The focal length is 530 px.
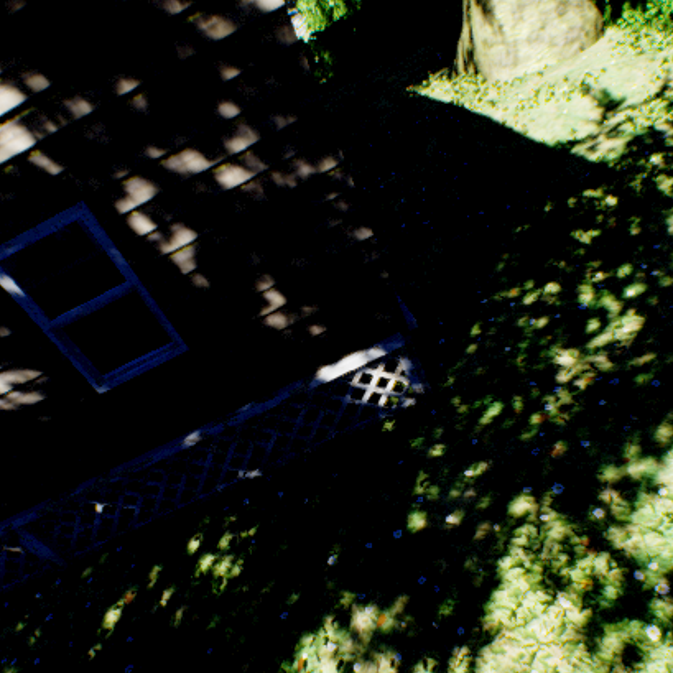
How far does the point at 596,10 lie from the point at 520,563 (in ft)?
42.4

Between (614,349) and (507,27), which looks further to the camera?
(507,27)

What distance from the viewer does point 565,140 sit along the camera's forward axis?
10.5 metres

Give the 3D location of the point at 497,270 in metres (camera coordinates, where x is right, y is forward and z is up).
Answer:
(2.31, 7.84, 0.88)

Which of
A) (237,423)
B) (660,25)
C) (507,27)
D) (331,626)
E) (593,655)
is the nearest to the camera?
(593,655)

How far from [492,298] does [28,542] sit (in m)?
6.66

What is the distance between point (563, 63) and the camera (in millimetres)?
12568

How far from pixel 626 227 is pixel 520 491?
4.36m

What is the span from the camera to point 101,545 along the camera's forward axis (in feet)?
20.6

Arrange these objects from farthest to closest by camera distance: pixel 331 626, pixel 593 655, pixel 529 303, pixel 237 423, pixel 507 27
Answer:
pixel 507 27 → pixel 529 303 → pixel 237 423 → pixel 331 626 → pixel 593 655

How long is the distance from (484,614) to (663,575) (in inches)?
51.8

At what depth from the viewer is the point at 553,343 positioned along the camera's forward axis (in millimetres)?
6166

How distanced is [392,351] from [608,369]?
7.27 feet

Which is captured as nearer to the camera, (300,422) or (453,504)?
(453,504)

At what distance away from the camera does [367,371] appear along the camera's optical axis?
19.3 feet

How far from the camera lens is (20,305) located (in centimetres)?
466

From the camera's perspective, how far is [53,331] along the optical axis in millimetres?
4871

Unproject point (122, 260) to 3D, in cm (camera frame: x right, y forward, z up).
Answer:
(-189, 468, 63)

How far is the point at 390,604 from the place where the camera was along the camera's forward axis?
14.1ft

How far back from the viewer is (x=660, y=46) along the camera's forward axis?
36.8ft

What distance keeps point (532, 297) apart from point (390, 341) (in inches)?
99.2

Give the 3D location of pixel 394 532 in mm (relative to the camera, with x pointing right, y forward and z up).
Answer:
(543, 4832, -1889)
